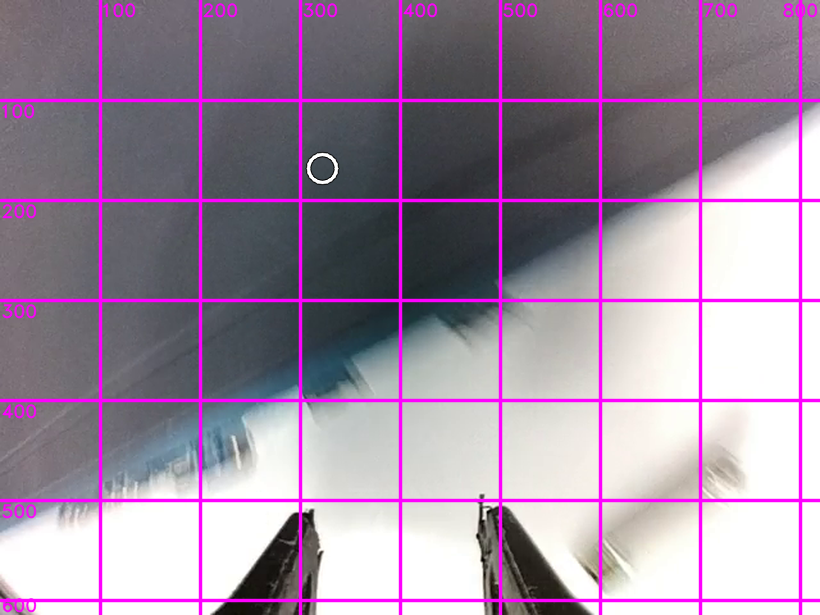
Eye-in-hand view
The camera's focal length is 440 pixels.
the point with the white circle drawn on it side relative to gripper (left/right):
left
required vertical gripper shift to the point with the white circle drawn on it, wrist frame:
76 millimetres up
